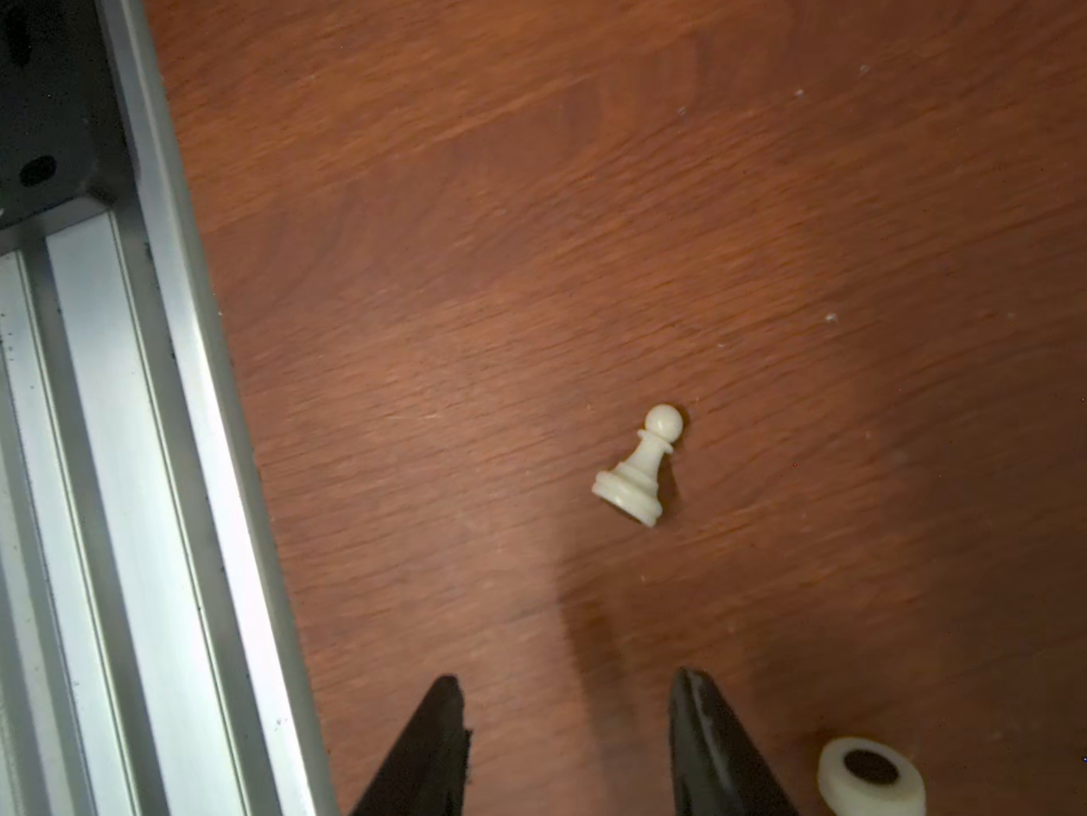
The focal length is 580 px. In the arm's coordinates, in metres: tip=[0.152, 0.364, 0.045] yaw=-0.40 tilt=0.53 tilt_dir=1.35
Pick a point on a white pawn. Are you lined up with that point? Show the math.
White pawn: pixel (624, 487)
Going straight down, the gripper lands at: (600, 627)
Gap right in the image ≈ 0.006 m
Gap up in the image ≈ 0.031 m
Image right, in the arm's axes = (cos(yaw), sin(yaw)) = (cos(-0.40), sin(-0.40)) = (0.921, -0.389)
Image up, in the arm's axes = (-sin(yaw), cos(yaw)) = (0.389, 0.921)
Move = gap right × image right + gap up × image up = 0.006 × (0.921, -0.389) + 0.031 × (0.389, 0.921) = (0.018, 0.026) m
Target = tip + move = (0.152, 0.364) + (0.018, 0.026) = (0.170, 0.390) m
Length of the move = √(0.018² + 0.026²) = 0.032 m
Lined up (within 0.02 m)? 0.032 ≥ 0.02, so no
